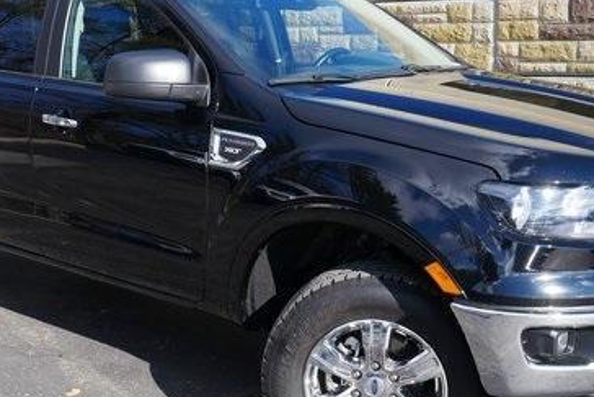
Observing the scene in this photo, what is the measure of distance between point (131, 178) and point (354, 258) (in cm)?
101

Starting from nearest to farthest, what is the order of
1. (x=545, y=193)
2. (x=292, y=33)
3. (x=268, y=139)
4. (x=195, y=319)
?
(x=545, y=193), (x=268, y=139), (x=292, y=33), (x=195, y=319)

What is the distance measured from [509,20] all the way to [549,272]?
17.3ft

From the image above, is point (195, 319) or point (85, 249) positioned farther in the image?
point (195, 319)

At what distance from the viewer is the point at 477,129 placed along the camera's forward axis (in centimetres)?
313

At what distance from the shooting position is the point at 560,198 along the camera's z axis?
114 inches

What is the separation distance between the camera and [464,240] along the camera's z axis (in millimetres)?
2939

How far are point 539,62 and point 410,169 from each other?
5010 mm

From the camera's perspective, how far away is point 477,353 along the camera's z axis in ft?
9.71

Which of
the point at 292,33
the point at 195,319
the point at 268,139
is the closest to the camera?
the point at 268,139

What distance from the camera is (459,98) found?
3555 mm

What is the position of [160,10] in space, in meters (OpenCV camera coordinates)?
(-0.57, -0.79, 3.92)

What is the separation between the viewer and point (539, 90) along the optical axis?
3.89 m

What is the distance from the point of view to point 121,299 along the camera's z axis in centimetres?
541

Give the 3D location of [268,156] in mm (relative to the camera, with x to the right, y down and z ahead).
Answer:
(-104, -154, 3386)

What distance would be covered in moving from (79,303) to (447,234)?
119 inches

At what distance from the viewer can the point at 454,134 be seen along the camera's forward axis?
308 cm

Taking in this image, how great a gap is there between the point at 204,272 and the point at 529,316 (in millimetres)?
1352

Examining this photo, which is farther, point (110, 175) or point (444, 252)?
point (110, 175)

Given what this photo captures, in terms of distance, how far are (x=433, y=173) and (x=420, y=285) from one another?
0.39 metres

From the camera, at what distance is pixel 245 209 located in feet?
11.3

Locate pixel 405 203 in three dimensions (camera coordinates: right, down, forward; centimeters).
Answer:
(35, 2, 305)

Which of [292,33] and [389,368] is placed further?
[292,33]
